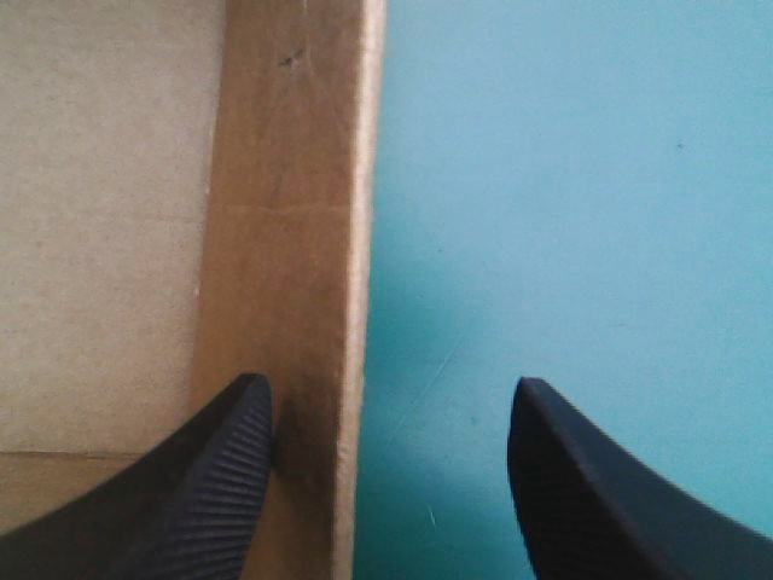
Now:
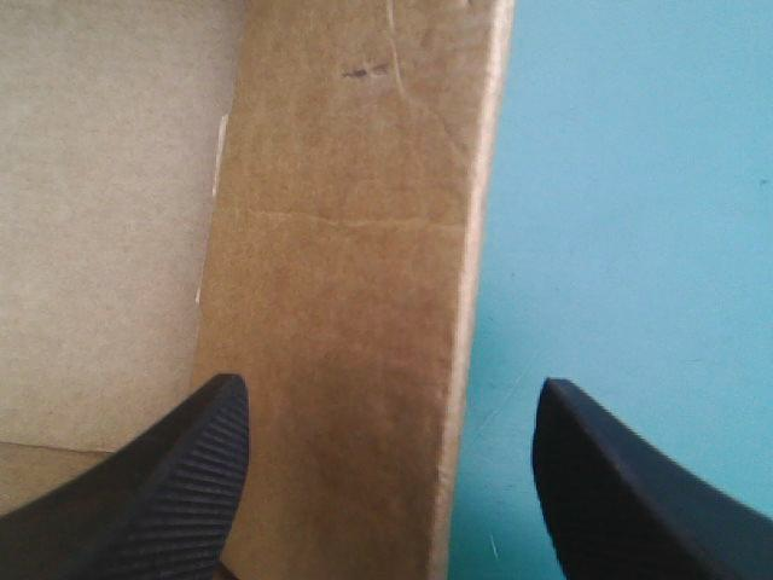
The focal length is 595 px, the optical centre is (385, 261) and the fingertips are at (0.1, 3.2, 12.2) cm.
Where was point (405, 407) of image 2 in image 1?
[313, 386]
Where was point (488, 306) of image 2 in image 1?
[417, 283]
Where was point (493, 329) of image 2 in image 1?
[424, 305]
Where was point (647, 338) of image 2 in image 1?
[573, 306]
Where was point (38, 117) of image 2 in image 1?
out of view
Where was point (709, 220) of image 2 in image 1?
[628, 185]
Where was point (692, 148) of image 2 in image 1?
[608, 113]
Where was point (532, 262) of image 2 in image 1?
[458, 237]
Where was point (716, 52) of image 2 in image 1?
[626, 16]
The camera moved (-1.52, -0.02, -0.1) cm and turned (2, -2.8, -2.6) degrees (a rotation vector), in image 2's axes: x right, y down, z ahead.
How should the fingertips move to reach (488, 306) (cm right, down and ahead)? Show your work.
Same point in image 1: (417, 283)
Lens distortion: small
With the camera's turn undone = (417, 283) rotated by (-2, 2.8, 2.6) degrees = (445, 306)
Disparity in x = 445 - 488 = -43 px
Pixels from centre = 445 - 385 = 60 px
Depth = (focal length * move right - pixels from centre * move ahead) / disparity = (595 * (-1.52) - 60 * (-0.1)) / (-43) = (-904.4 - (-6)) / (-43) = -898.4 / (-43) = 20.9 cm
Right of the camera = (x - centre x) * depth / focal length = (488 - 385) * 20.9 / 595 = 3.6 cm
Down from the camera = (y - centre y) * depth / focal length = (306 - 261) * 20.9 / 595 = 1.6 cm
Offset = (right, down, depth) - fingertips = (3.6, 1.6, 20.9) - (0.1, 3.2, 12.2) = (3.5, -1.6, 8.7) cm
If I closed now, would that point be between the fingertips? no
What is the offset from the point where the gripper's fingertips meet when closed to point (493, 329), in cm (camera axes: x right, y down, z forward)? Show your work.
Same point in image 1: (424, 305)
Lens distortion: small
With the camera's turn undone = (424, 305) rotated by (-2, 2.8, 2.6) degrees = (451, 329)
Disparity in x = 451 - 493 = -42 px
Pixels from centre = 451 - 385 = 66 px
Depth = (focal length * move right - pixels from centre * move ahead) / disparity = (595 * (-1.52) - 66 * (-0.1)) / (-42) = (-904.4 - (-6.6)) / (-42) = -897.8 / (-42) = 21.4 cm
Right of the camera = (x - centre x) * depth / focal length = (493 - 385) * 21.4 / 595 = 3.9 cm
Down from the camera = (y - centre y) * depth / focal length = (329 - 261) * 21.4 / 595 = 2.4 cm
Offset = (right, down, depth) - fingertips = (3.9, 2.4, 21.4) - (0.1, 3.2, 12.2) = (3.8, -0.8, 9.2) cm
If I closed now, would that point be between the fingertips? no
